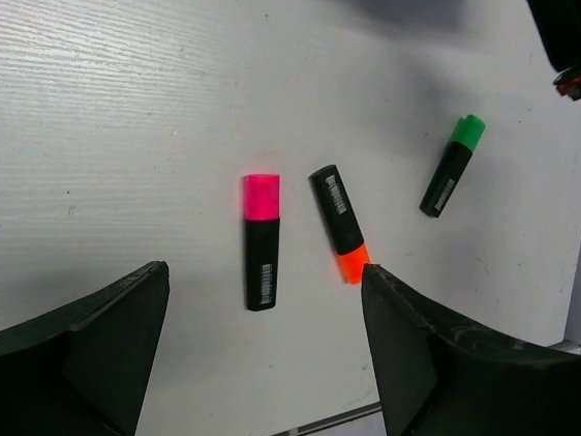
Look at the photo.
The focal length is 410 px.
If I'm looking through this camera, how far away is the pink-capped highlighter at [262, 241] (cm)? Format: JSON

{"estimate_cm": 30.1}

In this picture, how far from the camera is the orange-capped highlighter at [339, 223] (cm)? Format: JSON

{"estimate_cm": 33.7}

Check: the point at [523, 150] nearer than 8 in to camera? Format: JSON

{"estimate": false}

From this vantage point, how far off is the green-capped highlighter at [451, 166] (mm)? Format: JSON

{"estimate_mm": 398}

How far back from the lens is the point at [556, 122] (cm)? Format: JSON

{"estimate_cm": 50.3}

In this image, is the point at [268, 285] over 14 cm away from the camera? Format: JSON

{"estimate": true}

